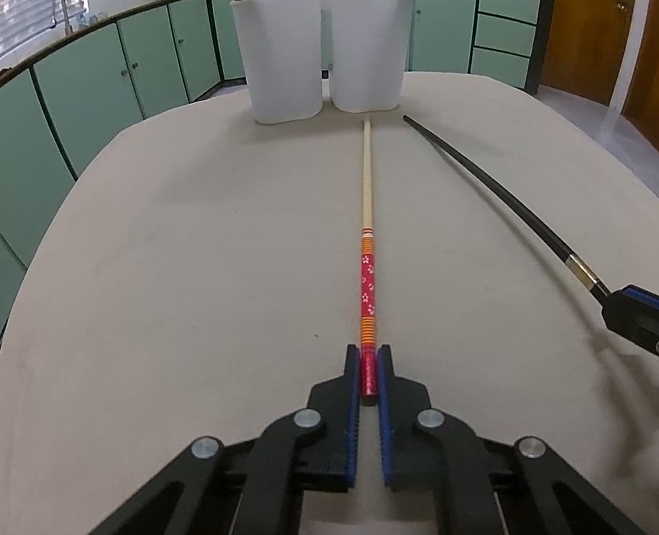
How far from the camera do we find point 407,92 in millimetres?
316

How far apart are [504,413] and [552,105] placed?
7.525 ft

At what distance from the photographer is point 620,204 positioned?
0.180 meters

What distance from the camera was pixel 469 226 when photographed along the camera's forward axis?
0.174m

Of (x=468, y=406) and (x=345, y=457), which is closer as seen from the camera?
(x=345, y=457)

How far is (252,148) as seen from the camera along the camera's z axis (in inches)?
10.04

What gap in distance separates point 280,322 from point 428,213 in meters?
0.105

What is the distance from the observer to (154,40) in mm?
1244

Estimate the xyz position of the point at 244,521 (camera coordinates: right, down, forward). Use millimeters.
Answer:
(-17, 45, 44)

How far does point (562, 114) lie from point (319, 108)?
80.47 inches

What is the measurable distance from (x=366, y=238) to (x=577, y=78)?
9.620ft

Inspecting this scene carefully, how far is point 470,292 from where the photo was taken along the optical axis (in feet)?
0.479

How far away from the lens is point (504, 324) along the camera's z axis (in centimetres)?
13.2

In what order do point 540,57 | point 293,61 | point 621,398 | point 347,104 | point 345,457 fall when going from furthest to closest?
point 540,57
point 347,104
point 293,61
point 621,398
point 345,457

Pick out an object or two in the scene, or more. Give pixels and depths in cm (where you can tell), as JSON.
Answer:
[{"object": "red flowered handle", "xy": [366, 274], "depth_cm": 15.4}, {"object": "white two-cup holder", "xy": [286, 60], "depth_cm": 22.9}, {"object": "black chopstick", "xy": [499, 189], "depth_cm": 17.8}, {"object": "tap", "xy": [65, 13]}, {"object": "beige table", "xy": [179, 246], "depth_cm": 18.7}]

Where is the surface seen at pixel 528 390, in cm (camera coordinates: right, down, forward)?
(8.1, 5.1, 11.1)

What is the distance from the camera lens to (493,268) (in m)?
0.154

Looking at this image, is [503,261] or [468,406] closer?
[468,406]
